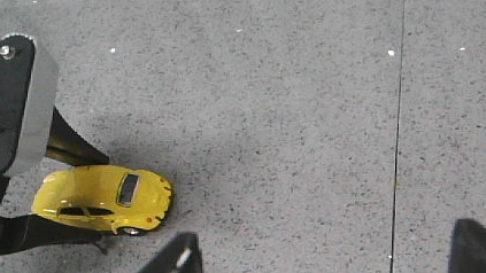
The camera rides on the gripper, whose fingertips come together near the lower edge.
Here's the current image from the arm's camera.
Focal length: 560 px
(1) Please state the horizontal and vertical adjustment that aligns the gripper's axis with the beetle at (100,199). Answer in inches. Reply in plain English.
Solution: The gripper should go 6.2 in to the left and 4.8 in down.
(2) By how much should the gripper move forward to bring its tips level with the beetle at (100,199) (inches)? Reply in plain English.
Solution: Around 9.8 in to go.
